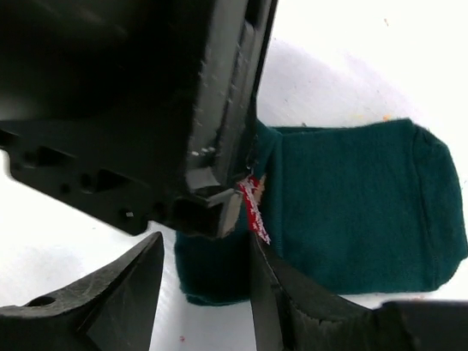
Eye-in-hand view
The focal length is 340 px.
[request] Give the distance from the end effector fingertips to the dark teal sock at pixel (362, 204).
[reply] 7.9 centimeters
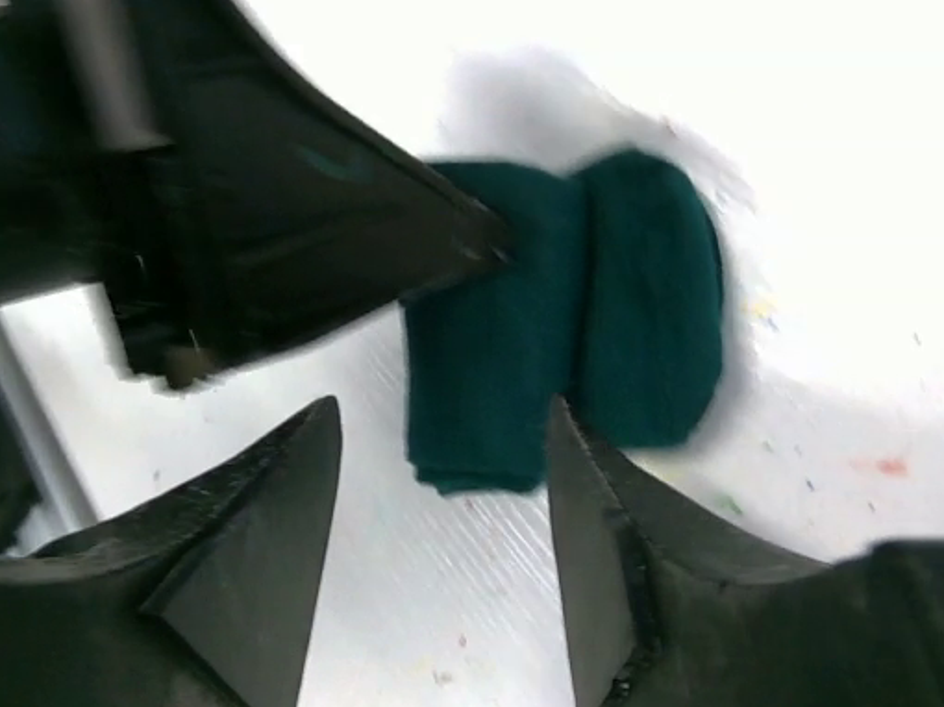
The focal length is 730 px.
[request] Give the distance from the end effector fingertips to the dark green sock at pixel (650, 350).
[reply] 7.0 centimeters
